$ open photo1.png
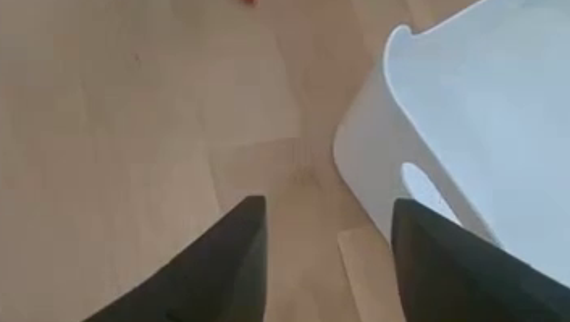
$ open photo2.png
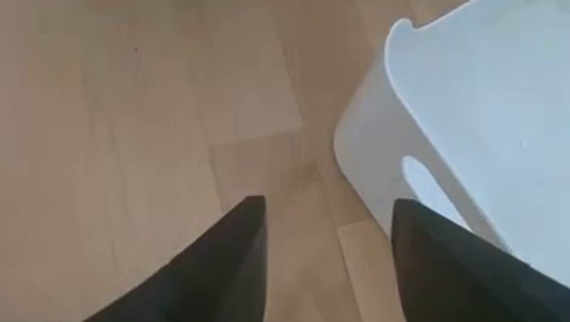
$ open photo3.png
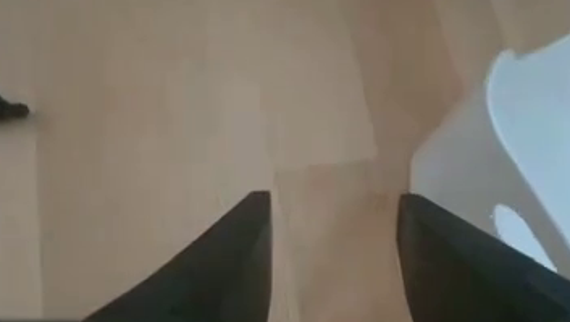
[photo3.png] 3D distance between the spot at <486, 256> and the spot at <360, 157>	15.1 centimeters
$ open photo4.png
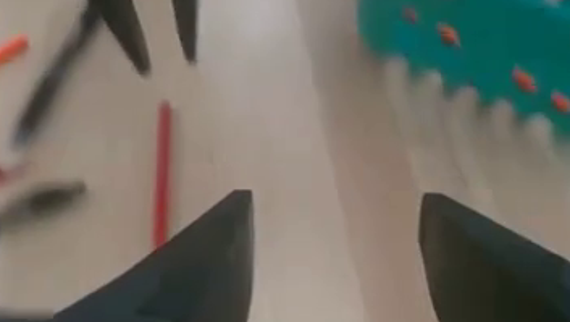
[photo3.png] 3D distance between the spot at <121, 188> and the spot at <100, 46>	6.4 centimeters
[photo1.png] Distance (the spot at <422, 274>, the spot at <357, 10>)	21.4 centimeters
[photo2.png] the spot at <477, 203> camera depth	16.3 centimeters
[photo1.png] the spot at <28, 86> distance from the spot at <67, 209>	5.7 centimeters
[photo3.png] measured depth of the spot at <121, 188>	20.7 centimeters
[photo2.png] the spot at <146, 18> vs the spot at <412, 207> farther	the spot at <146, 18>
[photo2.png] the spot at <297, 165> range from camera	24.1 centimeters
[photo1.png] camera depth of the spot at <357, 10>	27.9 centimeters
